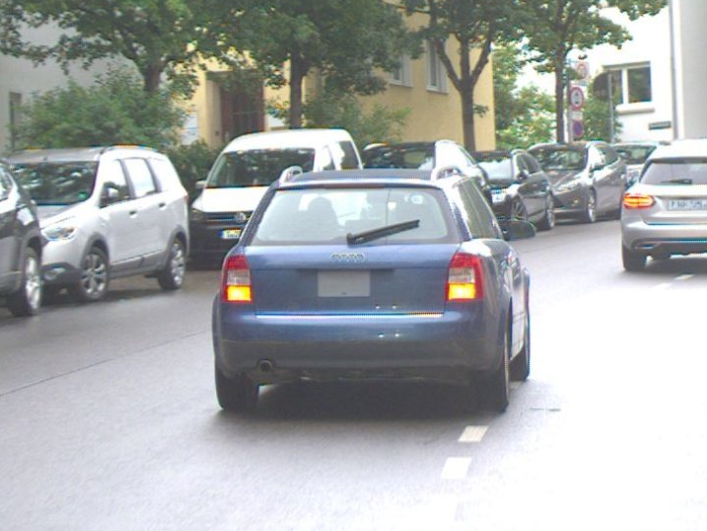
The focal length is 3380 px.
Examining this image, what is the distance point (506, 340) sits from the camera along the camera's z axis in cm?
1873

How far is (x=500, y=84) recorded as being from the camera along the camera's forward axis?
63997 millimetres

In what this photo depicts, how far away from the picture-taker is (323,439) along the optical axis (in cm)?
1848

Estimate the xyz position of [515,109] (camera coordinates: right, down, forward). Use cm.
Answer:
(348, -335, 7301)

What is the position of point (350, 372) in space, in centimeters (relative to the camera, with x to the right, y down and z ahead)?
(-2, 59, 1865)

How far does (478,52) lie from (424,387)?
5227 cm

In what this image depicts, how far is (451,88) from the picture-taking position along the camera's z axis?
69.6 m

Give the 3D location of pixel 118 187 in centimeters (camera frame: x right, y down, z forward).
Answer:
(-257, -85, 3692)

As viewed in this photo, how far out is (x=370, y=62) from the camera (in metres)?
55.8

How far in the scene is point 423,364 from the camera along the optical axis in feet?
61.2

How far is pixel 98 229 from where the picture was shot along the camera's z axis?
1418 inches

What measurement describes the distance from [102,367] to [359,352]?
232 inches

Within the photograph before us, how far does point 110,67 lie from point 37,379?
105ft

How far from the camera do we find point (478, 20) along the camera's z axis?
67.0 m

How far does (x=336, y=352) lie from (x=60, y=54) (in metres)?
29.0

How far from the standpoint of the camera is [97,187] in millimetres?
36805
